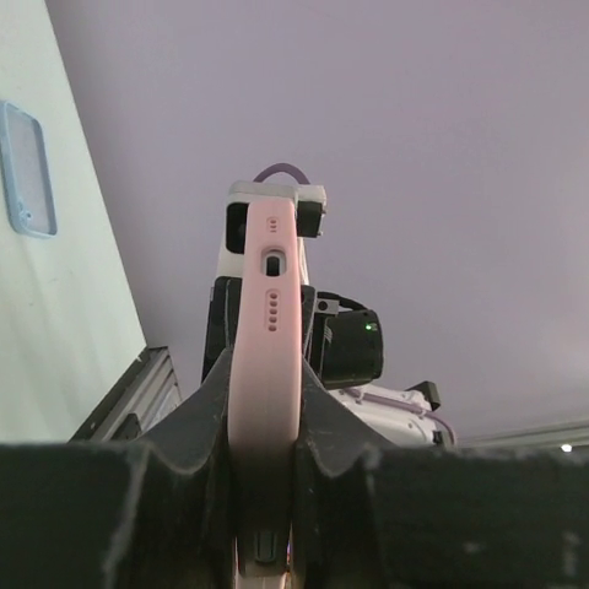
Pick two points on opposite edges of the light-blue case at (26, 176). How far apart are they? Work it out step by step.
Actual span ≈ 15.6 cm
Opposite edges: (16, 107), (35, 236)
Span in the image = √((35 - 16)² + (236 - 107)²) = 130 px
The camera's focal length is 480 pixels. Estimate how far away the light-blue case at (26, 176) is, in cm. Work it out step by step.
Depth = focal length × actual span / span in the image = 480 × 15.6 / 130 = 57.6 cm
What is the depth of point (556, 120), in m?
0.75
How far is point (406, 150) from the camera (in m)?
0.78
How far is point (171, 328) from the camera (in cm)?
91.0
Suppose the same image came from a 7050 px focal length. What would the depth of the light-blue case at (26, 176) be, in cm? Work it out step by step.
Depth = focal length × actual span / span in the image = 7050 × 15.6 / 130 = 846.0 cm
